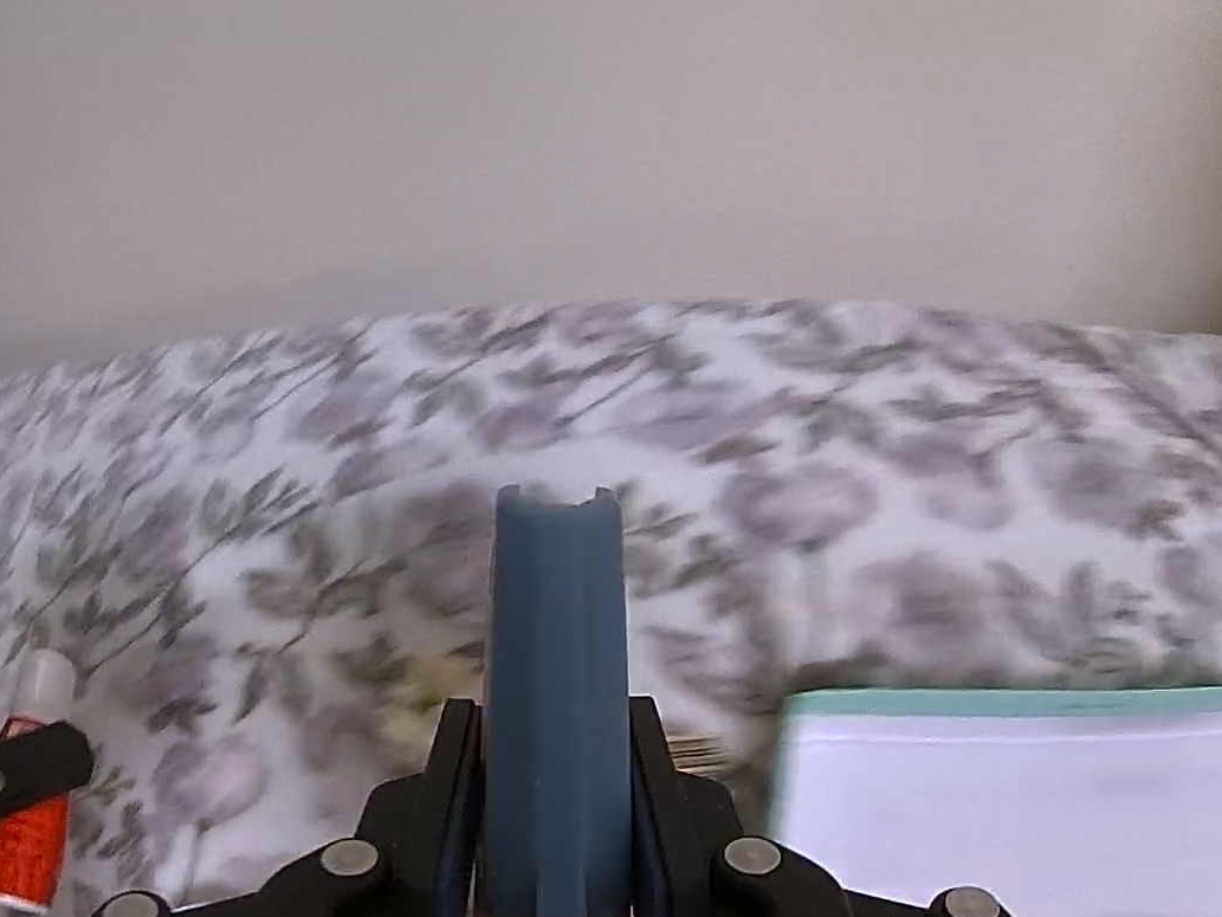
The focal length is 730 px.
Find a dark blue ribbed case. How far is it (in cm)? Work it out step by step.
Position in the image: (555, 737)
Edges: (484, 716), (628, 716)
Apparent size = 628 − 484 = 144 px
True size ≈ 1.9 cm
Distance = focal length × true size ÷ apparent size = 730 × 1.9 ÷ 144 = 9.6 cm
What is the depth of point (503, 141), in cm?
38.7
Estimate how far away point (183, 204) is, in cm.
46.6
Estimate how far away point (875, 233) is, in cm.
36.5
